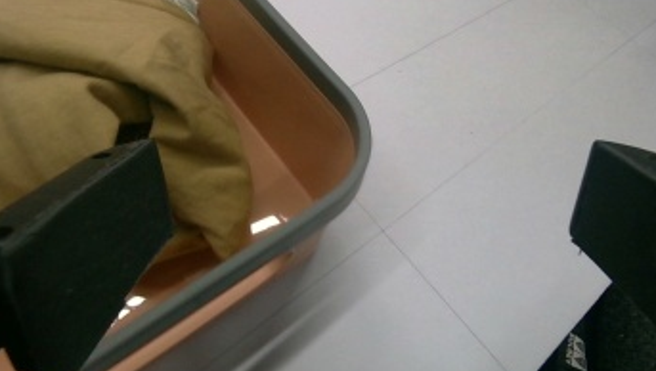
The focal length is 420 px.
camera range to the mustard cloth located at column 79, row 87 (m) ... 0.145
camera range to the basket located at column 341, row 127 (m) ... 0.178
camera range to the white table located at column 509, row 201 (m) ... 0.259
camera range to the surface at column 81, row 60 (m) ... 0.154
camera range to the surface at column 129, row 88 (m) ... 0.160
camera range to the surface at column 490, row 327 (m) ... 0.219
